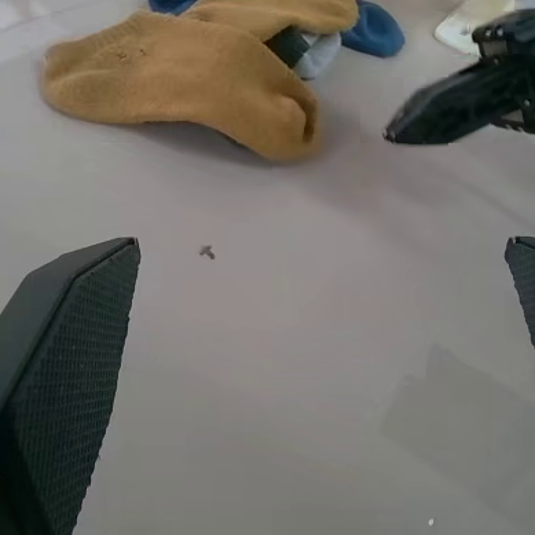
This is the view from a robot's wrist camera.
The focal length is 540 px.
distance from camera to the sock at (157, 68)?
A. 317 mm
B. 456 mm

A.

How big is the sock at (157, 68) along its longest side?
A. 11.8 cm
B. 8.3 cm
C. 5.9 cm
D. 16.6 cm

D.

